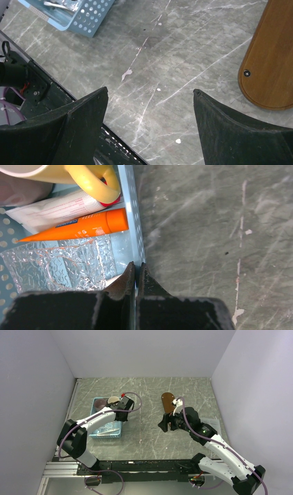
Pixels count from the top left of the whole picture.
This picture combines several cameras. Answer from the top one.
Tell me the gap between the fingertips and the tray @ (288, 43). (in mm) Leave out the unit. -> 255
